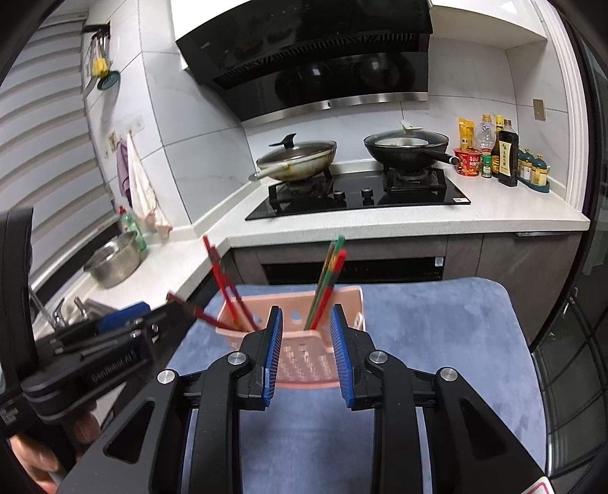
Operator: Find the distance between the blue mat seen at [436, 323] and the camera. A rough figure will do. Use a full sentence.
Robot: The z-distance from the camera to the blue mat seen at [436, 323] is 14 inches.
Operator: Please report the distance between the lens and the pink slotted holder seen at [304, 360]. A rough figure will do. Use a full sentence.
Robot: From the viewpoint of this photo, the pink slotted holder seen at [304, 360] is 11 inches away.
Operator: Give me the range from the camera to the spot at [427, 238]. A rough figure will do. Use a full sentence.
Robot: The camera sees the spot at [427, 238] at a depth of 23 inches.
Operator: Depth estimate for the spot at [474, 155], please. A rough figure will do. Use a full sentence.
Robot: The estimated depth of the spot at [474, 155] from the camera is 29 inches.
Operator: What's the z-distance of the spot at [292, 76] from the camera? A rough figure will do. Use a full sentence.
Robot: Seen from the camera, the spot at [292, 76] lies at a depth of 30 inches.
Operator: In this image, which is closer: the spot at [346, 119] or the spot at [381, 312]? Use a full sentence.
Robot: Between the spot at [346, 119] and the spot at [381, 312], the lens is nearest to the spot at [381, 312].
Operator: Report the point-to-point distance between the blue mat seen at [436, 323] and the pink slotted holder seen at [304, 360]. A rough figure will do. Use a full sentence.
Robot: In the real scene, the blue mat seen at [436, 323] and the pink slotted holder seen at [304, 360] are separated by 10 inches, point to point.
